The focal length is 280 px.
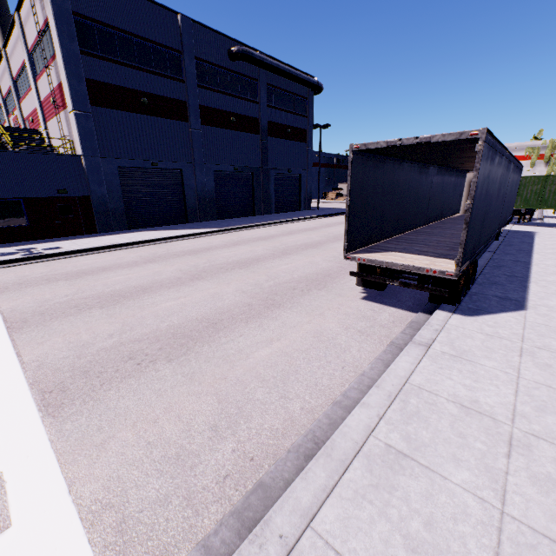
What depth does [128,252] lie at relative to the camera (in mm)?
14406

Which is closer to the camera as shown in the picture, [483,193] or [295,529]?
[295,529]

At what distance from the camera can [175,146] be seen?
21953 mm

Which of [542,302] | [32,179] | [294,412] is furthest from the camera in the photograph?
[32,179]

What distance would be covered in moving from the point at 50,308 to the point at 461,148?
11466 mm

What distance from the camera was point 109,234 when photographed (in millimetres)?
18328

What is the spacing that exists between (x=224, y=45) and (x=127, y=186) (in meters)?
14.7

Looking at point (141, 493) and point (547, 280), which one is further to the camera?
point (547, 280)

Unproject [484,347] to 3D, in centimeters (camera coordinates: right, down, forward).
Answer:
(375, 127, 505)

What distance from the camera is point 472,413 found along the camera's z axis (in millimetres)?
3611

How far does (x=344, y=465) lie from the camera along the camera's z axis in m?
2.93

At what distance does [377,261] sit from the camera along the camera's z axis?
6.97 metres

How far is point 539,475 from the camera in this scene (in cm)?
282

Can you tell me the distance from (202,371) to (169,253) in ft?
34.3

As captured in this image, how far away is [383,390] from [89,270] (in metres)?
11.8

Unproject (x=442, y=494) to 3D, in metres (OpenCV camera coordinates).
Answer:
(1.58, 2.08, 2.66)

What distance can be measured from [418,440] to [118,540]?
10.6ft

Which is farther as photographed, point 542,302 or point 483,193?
point 542,302

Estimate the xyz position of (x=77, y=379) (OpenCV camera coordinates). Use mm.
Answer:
(-3438, 1738, 4773)

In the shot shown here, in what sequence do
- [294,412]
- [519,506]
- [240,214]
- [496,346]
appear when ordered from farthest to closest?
1. [240,214]
2. [496,346]
3. [294,412]
4. [519,506]

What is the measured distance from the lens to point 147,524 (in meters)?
2.69

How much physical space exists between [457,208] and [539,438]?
17.5m

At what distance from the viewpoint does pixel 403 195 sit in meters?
10.0
